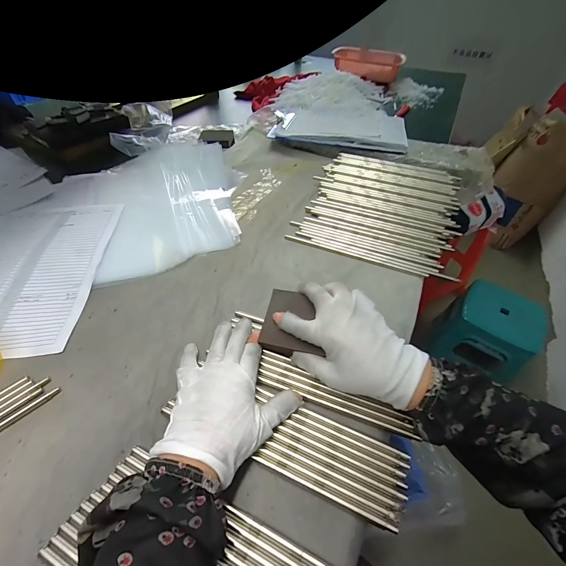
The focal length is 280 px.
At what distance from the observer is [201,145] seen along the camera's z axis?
0.647 metres

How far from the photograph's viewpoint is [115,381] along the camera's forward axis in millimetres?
304

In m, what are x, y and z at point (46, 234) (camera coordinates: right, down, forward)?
(-0.381, -0.077, 0.456)

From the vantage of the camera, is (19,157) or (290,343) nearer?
(290,343)

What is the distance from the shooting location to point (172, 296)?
38.2 centimetres

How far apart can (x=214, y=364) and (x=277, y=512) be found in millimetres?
136

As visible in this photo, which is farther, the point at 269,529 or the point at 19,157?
the point at 19,157

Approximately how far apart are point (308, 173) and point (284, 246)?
245mm

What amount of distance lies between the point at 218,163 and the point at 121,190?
0.668ft

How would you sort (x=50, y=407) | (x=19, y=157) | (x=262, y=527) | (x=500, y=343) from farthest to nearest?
(x=500, y=343) > (x=19, y=157) > (x=50, y=407) > (x=262, y=527)

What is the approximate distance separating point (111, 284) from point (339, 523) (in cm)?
38.3

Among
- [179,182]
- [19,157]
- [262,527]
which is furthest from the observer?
[19,157]

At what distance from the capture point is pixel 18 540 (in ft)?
0.716

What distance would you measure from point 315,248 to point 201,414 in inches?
11.77

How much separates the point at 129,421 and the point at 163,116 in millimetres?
819

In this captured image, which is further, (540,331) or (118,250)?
(540,331)

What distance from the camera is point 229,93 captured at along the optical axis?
1095mm

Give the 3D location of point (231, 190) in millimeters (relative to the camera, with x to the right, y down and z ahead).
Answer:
(-105, -188, 575)

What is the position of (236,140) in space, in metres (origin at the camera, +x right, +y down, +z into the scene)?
(-0.124, -0.379, 0.754)

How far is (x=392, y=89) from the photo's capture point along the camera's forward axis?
1109 millimetres

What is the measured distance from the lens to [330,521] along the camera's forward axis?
0.229 m

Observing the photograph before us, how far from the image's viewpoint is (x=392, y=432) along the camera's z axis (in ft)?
0.898

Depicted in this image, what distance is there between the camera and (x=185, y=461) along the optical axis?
20.3cm
